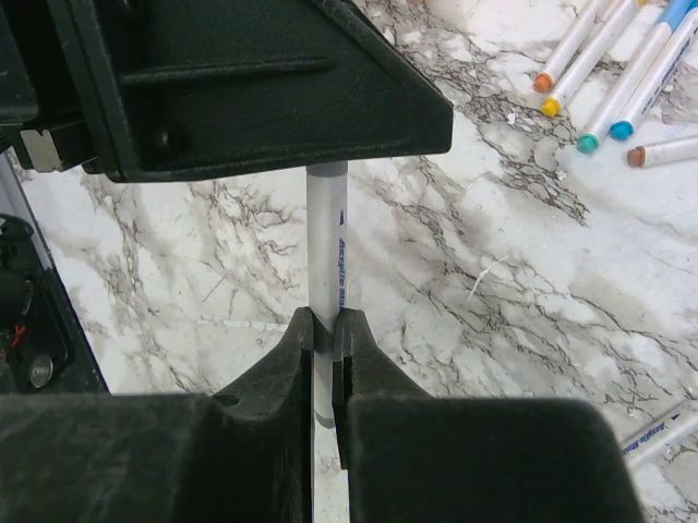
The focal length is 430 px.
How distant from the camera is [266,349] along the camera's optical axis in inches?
13.12

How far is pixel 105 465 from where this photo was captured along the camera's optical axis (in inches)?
1.21

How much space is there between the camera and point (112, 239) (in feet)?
1.377

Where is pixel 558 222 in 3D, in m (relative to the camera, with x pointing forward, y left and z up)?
(0.278, -0.135, 0.027)

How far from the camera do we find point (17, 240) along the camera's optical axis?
0.457 m

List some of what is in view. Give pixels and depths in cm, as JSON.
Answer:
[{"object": "held pen", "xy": [326, 234], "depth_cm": 13.3}]

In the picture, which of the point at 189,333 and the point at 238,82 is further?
the point at 189,333

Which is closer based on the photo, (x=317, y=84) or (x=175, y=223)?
(x=317, y=84)

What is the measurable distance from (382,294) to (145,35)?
0.765 feet

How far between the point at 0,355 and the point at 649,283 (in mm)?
565

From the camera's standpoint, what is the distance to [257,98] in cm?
10.9

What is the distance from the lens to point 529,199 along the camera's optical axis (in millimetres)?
287

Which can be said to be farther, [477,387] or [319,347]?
[477,387]

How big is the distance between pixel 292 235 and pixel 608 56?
0.258 meters

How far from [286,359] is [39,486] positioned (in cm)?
6.7

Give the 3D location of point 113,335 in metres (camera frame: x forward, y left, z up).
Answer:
(0.392, 0.218, -0.066)

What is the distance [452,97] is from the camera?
32.3cm

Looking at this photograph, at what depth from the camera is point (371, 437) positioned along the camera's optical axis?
32 mm
